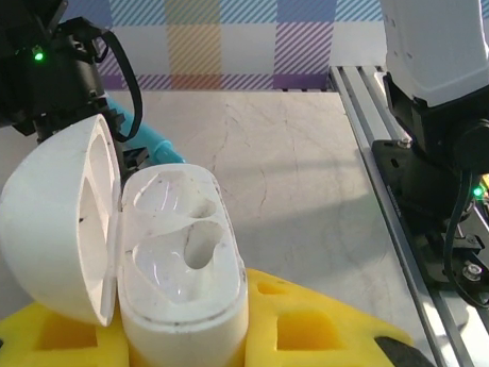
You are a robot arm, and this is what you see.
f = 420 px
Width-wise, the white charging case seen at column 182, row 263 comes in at 0.042 metres.
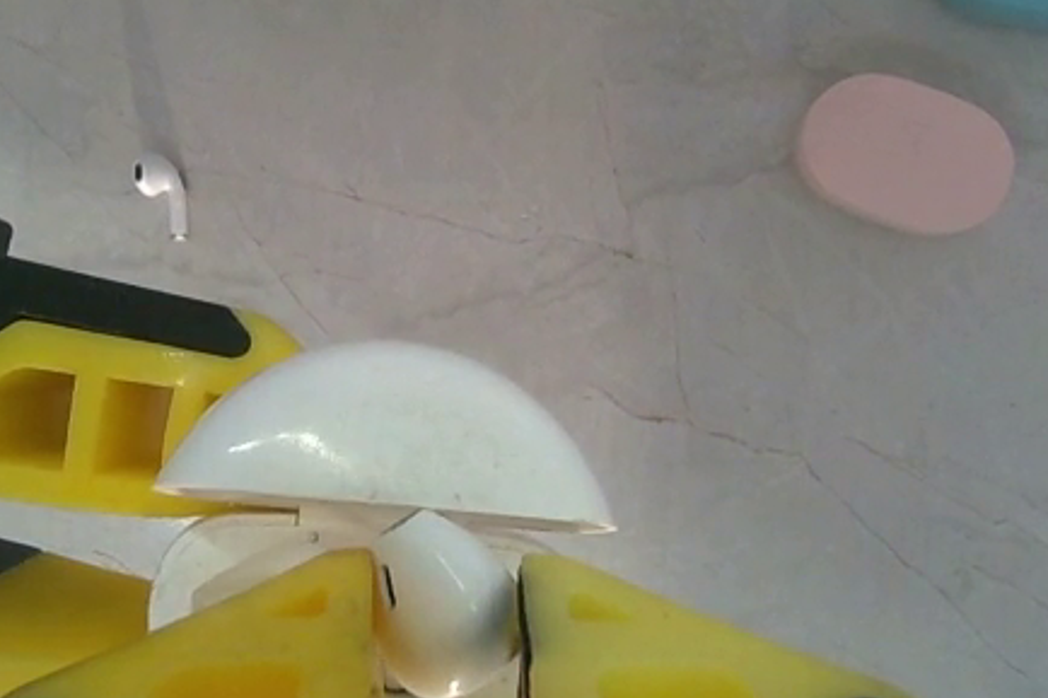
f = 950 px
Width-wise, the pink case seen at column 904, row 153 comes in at 0.041 metres.
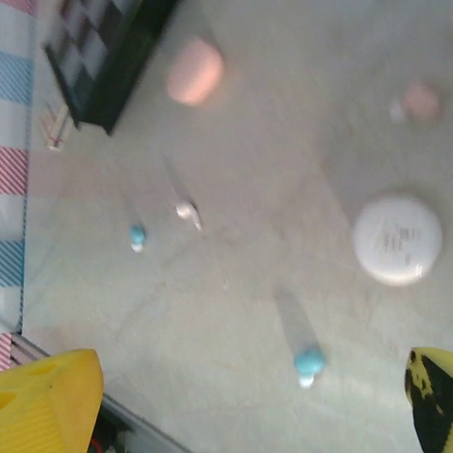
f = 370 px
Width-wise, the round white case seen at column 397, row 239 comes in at 0.049 metres.
